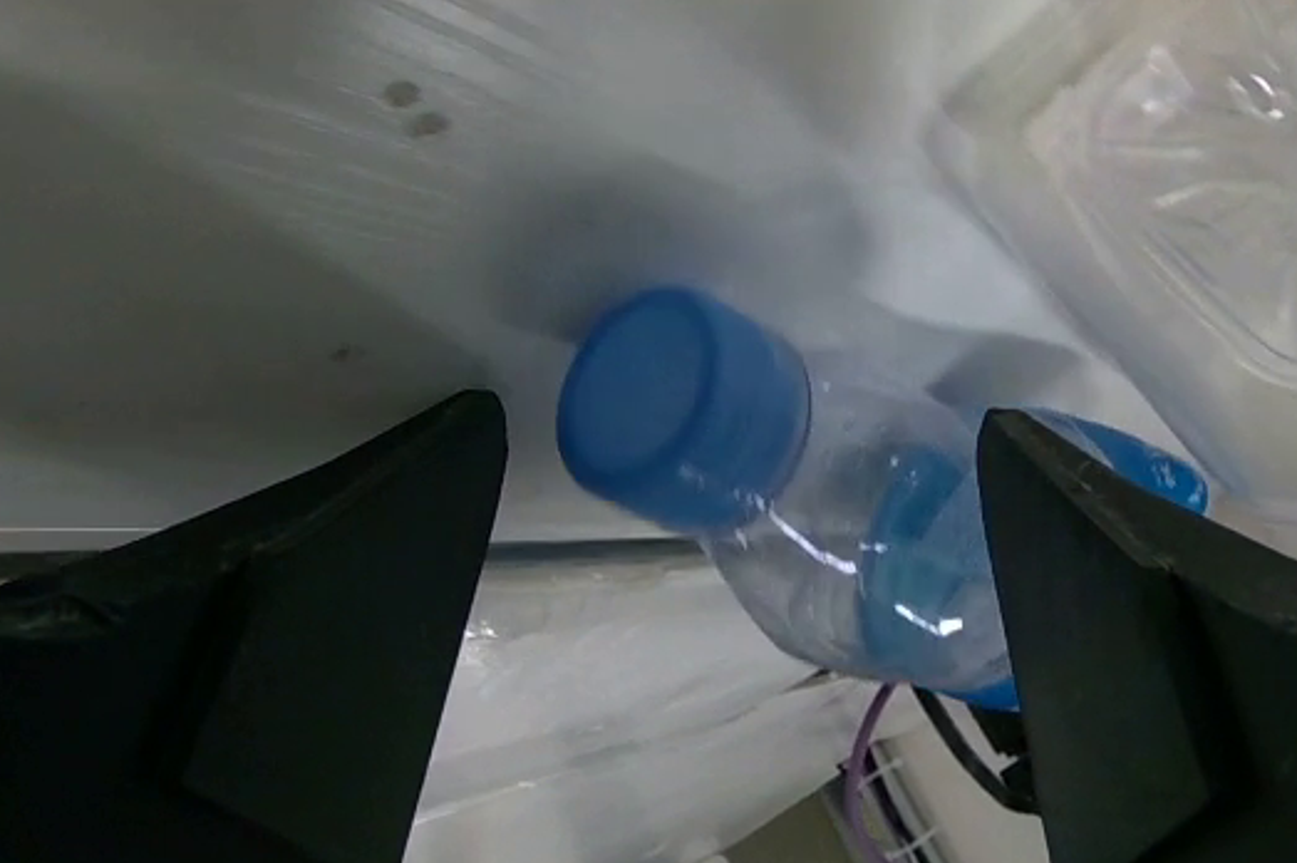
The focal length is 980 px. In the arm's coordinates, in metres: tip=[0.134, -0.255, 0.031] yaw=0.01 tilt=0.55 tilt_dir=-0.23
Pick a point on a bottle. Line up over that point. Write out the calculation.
Bottle: pixel (809, 519)
Where the gripper would land: (734, 420)
Gap right in the image ≈ 0.004 m
Gap up in the image ≈ -0.012 m
Image right, in the arm's axes = (cos(yaw), sin(yaw)) = (cos(0.01), sin(0.01)) = (1.000, 0.010)
Image up, in the arm's axes = (-sin(yaw), cos(yaw)) = (-0.010, 1.000)
Move = gap right × image right + gap up × image up = 0.004 × (1.000, 0.010) + (-0.012) × (-0.010, 1.000) = (0.004, -0.012) m
New position = tip + move = (0.134, -0.255) + (0.004, -0.012) = (0.138, -0.267) m
Length of the move = √(0.004² + (-0.012)²) = 0.013 m
Lined up already (within 0.02 m)? 0.013 < 0.02, so yes
